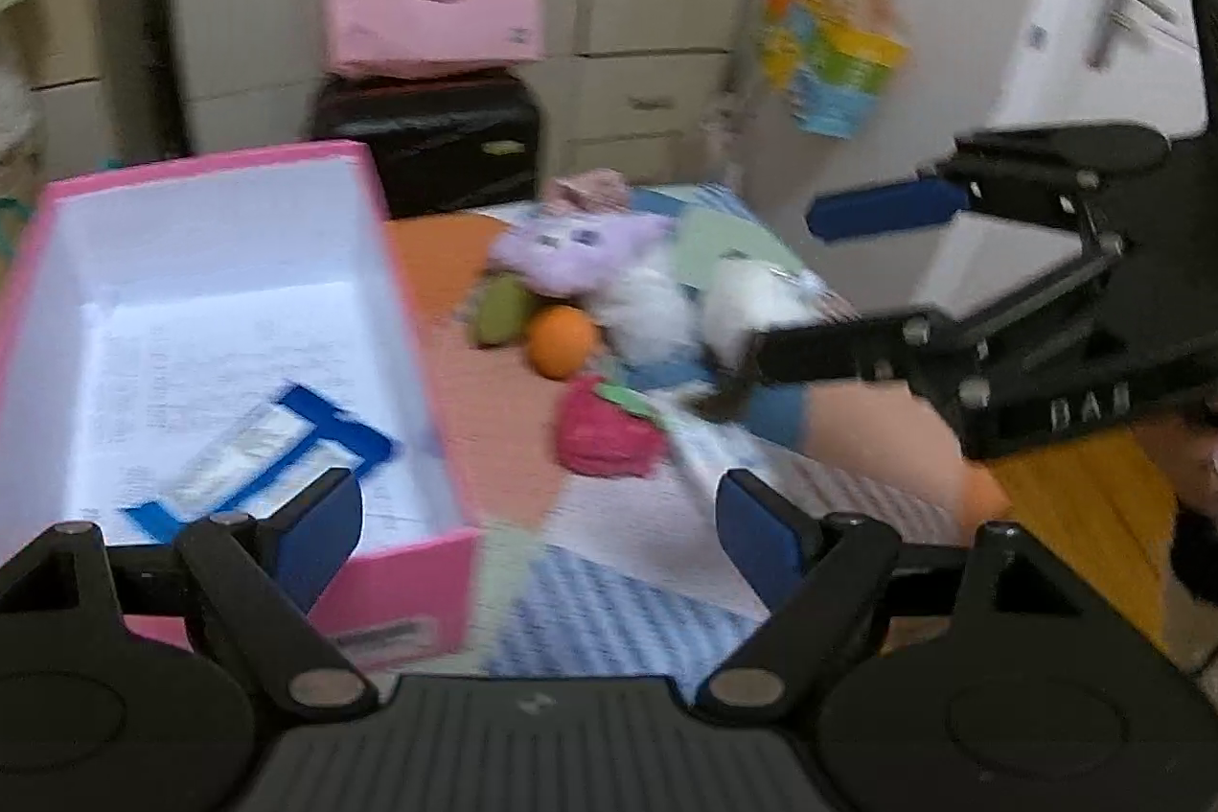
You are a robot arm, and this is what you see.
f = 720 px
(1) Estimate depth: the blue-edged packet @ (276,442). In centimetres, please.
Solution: 35.8 cm
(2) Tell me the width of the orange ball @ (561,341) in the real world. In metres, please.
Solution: 0.046 m
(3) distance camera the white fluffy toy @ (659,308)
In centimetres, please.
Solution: 43.7 cm
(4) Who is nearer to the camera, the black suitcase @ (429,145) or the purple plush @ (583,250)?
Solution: The purple plush
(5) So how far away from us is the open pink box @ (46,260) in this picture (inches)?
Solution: 13.4 in
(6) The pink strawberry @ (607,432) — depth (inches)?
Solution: 14.8 in
